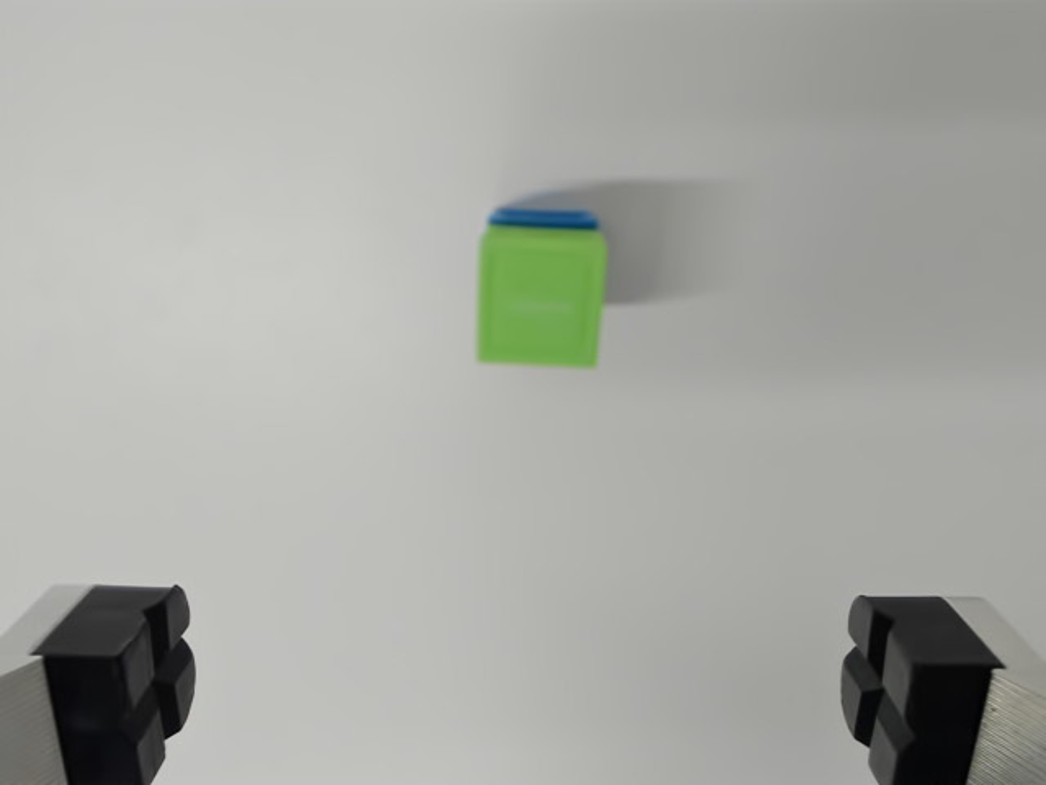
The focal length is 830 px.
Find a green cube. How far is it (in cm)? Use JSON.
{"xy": [543, 277], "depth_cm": 35.3}
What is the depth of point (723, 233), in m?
0.450
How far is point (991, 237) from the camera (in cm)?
44.9
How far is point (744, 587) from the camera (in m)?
0.512
